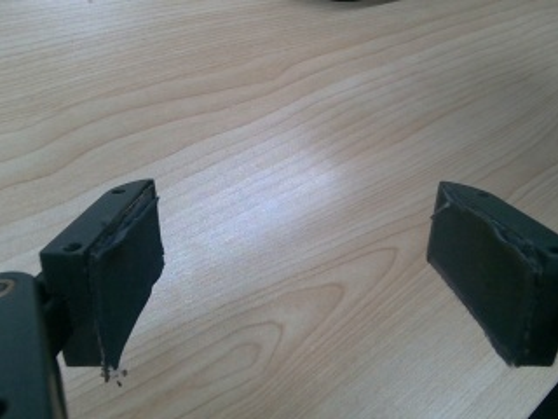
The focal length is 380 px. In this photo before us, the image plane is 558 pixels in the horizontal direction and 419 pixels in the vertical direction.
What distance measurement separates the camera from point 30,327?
6.1cm

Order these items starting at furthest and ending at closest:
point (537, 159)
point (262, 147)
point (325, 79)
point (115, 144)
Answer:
point (537, 159)
point (325, 79)
point (262, 147)
point (115, 144)

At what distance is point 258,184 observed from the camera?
195 mm

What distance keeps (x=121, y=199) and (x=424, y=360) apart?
0.159m

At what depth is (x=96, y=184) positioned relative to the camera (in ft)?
0.562

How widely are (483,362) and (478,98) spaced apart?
18.5cm

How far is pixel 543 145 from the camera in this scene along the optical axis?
0.906 ft

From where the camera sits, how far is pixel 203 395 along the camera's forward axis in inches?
5.86

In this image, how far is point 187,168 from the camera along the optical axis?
0.188 metres

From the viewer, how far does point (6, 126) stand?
0.557 ft

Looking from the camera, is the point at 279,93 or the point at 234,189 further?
the point at 279,93

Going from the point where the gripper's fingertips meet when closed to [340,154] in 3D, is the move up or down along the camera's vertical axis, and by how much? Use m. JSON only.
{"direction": "up", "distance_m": 0.027}

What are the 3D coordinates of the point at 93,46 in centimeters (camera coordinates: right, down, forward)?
(-10.0, -8.8, 20.1)

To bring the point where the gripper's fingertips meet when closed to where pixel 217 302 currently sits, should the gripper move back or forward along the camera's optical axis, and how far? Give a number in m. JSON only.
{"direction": "forward", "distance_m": 0.057}

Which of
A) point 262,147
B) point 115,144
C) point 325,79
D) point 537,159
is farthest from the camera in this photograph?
point 537,159

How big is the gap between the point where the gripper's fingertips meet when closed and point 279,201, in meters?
0.087

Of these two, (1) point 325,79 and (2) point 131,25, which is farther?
(1) point 325,79

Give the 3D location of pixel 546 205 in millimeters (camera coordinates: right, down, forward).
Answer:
(177, -3, 252)

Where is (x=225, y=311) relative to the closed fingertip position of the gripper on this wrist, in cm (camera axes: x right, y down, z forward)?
(-2.6, 4.9, 5.7)

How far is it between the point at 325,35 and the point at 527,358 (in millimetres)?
234

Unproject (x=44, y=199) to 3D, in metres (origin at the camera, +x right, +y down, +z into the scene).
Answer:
(-0.102, -0.004, 0.162)

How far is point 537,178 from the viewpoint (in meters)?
0.260

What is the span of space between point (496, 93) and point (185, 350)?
0.281 m

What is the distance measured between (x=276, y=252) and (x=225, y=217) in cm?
3.0

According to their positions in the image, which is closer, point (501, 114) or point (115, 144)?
point (115, 144)

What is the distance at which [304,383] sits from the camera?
0.532 ft

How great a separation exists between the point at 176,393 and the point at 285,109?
156mm
